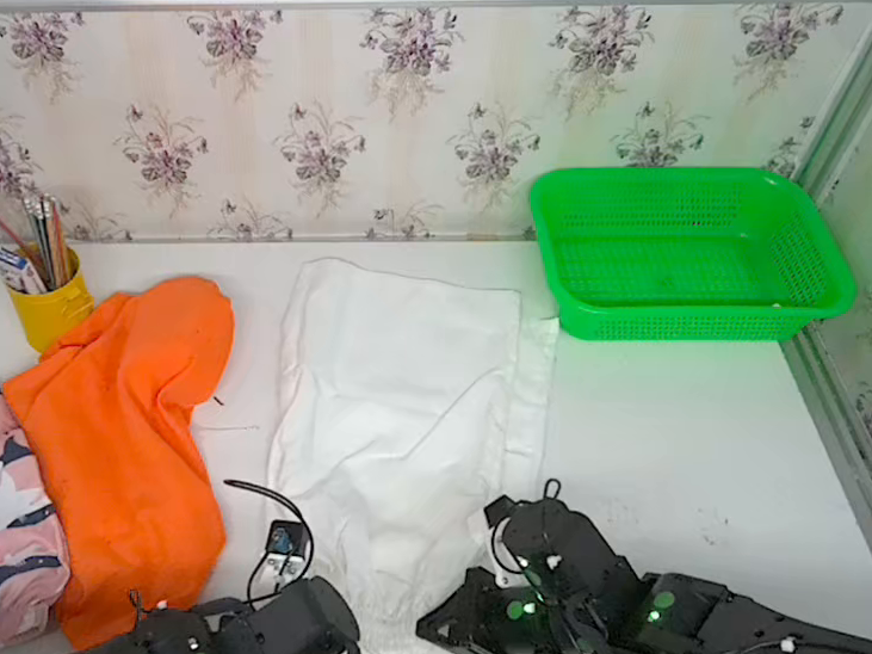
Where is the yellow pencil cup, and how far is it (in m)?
(48, 316), 1.054 m
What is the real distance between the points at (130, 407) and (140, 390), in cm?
2.6
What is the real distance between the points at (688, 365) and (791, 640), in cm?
58.2
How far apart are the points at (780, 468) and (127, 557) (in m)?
0.748
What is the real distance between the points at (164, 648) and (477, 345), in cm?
63.7
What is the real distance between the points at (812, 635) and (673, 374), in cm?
56.5
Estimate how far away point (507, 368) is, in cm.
108.3
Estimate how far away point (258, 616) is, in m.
0.625
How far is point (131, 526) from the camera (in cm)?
92.3
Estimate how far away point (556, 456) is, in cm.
100.9
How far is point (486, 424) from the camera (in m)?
1.006
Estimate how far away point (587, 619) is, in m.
0.640
